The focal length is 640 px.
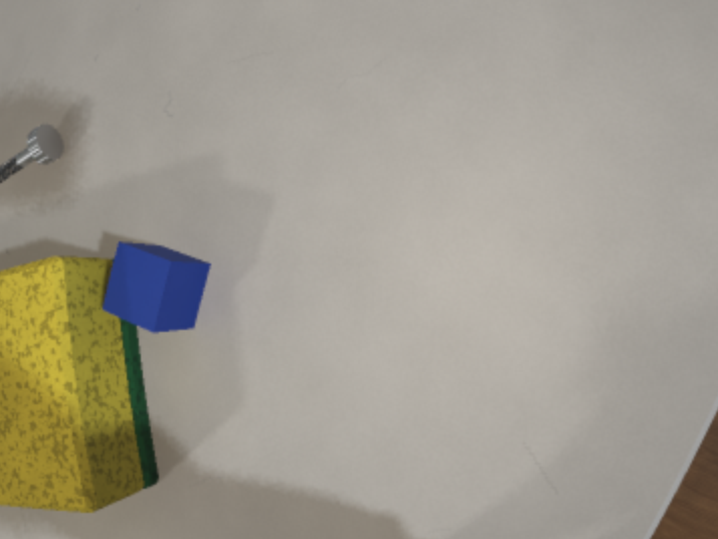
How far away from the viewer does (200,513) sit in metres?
0.162

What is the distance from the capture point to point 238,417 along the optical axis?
0.518 ft

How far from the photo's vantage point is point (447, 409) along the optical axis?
0.460ft

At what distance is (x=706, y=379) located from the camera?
0.121m

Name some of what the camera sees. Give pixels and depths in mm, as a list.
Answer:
- block (155,286): 147 mm
- bolt (41,149): 172 mm
- sponge (21,391): 147 mm

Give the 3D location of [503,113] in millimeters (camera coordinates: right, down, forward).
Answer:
(32, -36, 138)

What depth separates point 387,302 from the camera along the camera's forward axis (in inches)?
5.74

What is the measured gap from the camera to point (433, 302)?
5.59 inches

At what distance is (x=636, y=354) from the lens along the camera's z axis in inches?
4.98

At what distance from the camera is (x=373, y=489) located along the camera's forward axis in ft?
0.477
